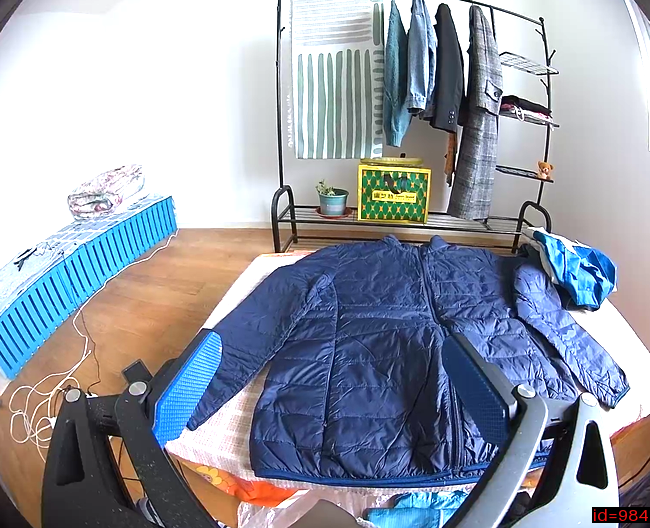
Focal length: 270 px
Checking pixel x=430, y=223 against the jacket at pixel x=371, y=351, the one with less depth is the jacket at pixel x=371, y=351.
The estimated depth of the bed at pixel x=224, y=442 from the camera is 0.3 meters.
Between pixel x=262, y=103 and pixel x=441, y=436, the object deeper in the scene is pixel x=262, y=103.
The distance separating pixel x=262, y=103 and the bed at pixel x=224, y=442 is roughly 1.8 meters.
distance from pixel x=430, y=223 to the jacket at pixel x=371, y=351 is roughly 1.0 meters
